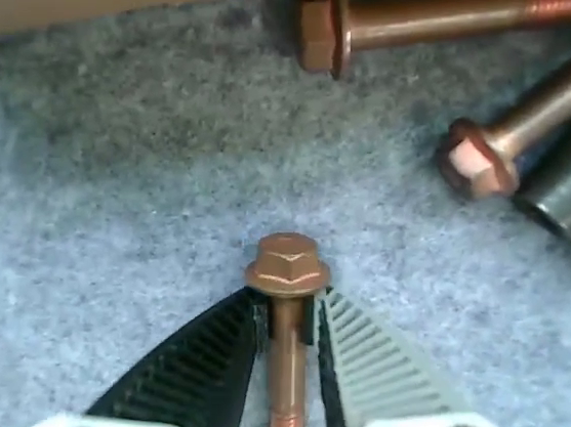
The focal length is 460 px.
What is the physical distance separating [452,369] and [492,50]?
0.081 m

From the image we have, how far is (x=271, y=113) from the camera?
0.107 metres

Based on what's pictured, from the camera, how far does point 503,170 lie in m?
0.094

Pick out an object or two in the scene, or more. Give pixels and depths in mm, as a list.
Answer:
- loose bolts (426, 19): 93 mm
- copper bolt (288, 269): 102 mm

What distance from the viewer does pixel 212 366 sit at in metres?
0.095

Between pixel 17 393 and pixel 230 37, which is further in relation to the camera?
pixel 17 393

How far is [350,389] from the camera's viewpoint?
85 mm

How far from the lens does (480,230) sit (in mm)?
114

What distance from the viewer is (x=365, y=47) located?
9.4 cm

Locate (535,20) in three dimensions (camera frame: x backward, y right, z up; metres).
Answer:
(-0.095, 0.051, 0.039)

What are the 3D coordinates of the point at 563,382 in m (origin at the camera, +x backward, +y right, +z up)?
(-0.124, 0.076, -0.046)

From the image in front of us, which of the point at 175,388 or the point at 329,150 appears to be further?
the point at 329,150

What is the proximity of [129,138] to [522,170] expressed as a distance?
0.093m

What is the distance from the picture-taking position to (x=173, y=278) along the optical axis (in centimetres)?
11.7

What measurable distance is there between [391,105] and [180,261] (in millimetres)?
63

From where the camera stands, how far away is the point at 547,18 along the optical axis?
0.311ft

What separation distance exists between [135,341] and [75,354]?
0.017 m
